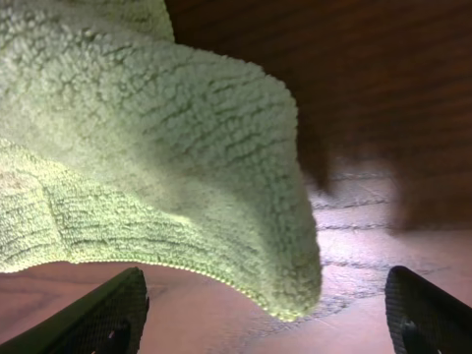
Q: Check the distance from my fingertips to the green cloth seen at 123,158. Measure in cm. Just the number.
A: 5.4
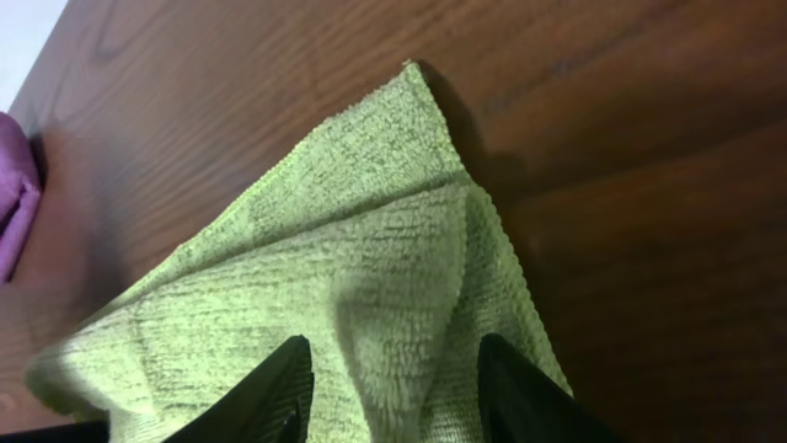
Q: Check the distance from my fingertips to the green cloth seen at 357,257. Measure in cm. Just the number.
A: 2.8
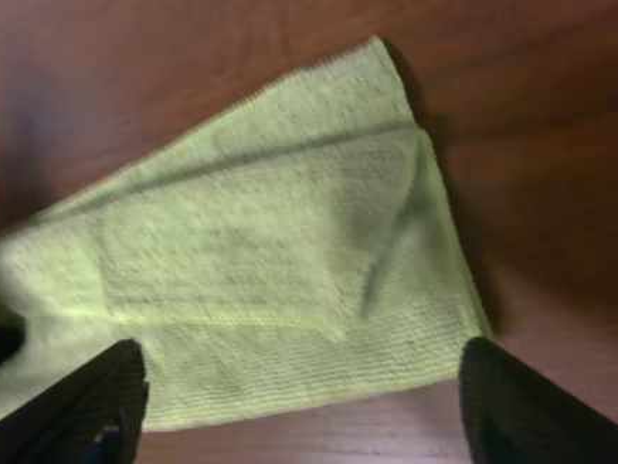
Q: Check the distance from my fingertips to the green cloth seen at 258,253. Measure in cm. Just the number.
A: 8.8
